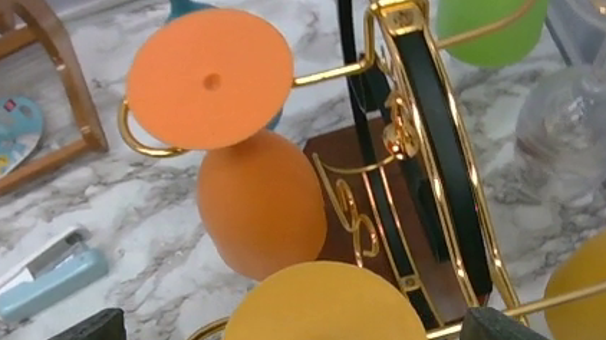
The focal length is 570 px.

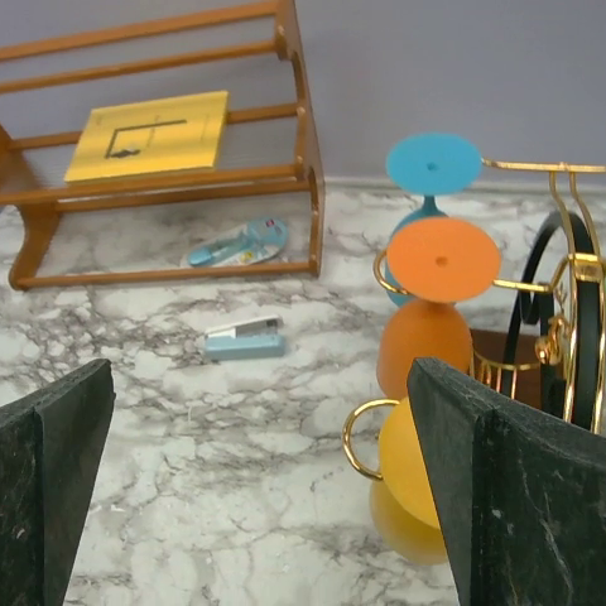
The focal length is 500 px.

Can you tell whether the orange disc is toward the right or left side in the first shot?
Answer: left
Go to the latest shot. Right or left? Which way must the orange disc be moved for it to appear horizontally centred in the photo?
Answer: left
